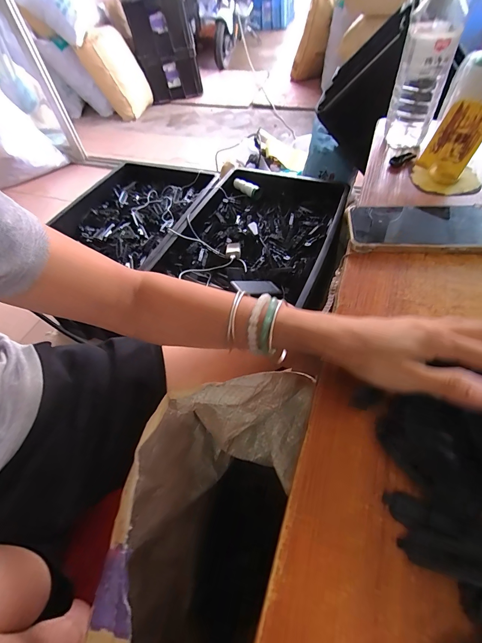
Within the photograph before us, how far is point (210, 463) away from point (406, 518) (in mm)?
246

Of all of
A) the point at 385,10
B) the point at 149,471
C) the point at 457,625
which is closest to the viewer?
the point at 457,625

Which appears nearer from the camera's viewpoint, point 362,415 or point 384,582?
point 384,582

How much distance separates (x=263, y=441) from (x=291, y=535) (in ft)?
0.569

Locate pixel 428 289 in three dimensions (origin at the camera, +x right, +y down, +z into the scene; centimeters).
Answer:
(20.4, -3.6, 33.4)

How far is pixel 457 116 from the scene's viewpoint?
1.282 ft

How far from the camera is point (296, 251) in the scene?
878mm

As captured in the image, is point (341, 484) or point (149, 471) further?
point (149, 471)

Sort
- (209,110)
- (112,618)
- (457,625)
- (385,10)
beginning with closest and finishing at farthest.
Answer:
(457,625) → (112,618) → (385,10) → (209,110)

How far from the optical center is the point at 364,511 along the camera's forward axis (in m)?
0.226

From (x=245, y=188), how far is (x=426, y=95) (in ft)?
2.195

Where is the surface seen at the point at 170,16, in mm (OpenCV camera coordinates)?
(-479, -2090, 2034)

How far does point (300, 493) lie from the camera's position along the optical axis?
0.237 metres

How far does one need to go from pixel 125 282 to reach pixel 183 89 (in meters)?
2.695

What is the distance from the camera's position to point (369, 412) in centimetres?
26.1

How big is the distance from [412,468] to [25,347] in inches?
15.05

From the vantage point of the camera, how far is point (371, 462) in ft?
0.795

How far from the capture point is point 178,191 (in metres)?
1.076

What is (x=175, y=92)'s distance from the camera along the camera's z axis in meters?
2.346

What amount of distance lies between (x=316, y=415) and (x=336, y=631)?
0.126m

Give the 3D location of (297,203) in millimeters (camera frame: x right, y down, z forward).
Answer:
(187, -388, 1001)

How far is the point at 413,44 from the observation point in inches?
16.09

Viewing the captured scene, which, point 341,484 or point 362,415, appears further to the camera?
point 362,415
